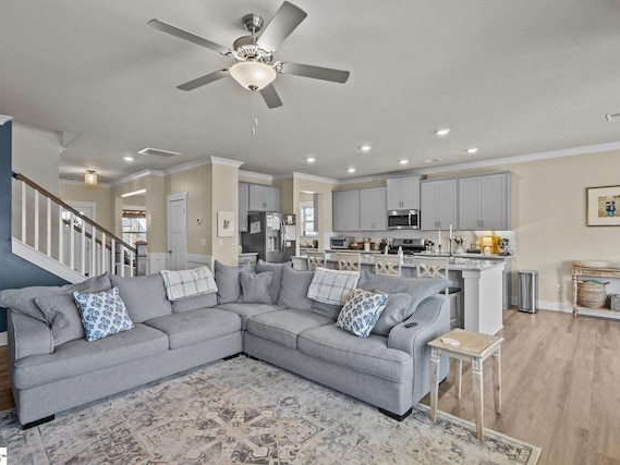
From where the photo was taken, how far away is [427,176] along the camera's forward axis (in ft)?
24.0

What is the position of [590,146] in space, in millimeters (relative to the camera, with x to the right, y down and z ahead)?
(4311, -1325, 5444)

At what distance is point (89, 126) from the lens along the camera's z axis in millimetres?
4266

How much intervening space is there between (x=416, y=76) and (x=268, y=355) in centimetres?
287

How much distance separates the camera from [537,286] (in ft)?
19.3

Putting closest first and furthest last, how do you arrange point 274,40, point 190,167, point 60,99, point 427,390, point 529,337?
point 274,40 → point 427,390 → point 60,99 → point 529,337 → point 190,167

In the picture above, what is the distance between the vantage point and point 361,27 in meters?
2.27

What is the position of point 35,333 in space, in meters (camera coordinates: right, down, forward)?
(-1.99, 0.73, 2.45)

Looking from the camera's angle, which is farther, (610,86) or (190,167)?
(190,167)

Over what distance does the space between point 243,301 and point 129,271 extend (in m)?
2.69

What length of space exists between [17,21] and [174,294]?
8.36 feet

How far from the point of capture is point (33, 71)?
2831mm

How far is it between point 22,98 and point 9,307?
209 cm

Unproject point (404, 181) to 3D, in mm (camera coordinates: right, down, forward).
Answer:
(2018, -1092, 7447)

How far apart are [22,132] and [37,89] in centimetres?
188

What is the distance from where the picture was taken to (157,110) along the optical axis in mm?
3782

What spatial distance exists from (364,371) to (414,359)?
38cm

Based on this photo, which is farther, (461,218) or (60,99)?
(461,218)

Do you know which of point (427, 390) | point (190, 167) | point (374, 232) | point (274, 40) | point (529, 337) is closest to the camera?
point (274, 40)

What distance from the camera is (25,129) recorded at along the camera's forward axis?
14.6ft

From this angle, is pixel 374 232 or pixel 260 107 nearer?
pixel 260 107

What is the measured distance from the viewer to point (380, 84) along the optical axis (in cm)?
312

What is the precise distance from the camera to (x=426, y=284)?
312cm
